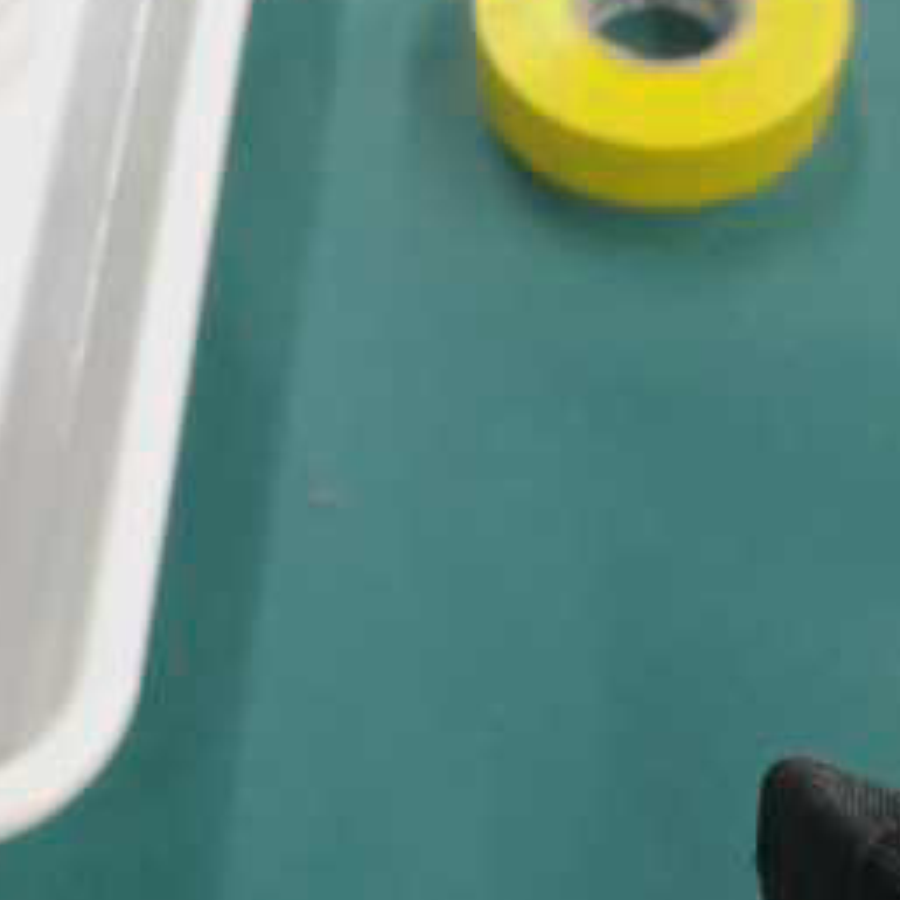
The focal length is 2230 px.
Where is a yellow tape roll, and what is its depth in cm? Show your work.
Position in the image: (695, 127)
Edge pixels: (481, 50), (849, 50)
Size in the image = 849 - 481 = 368 px
Physical size ≈ 7.2 cm
Distance = focal length · physical size / size in the image = 2230 · 7.2 / 368 = 43.6 cm
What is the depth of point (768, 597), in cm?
40.5
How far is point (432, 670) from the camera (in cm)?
39.9
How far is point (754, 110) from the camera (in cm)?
43.1
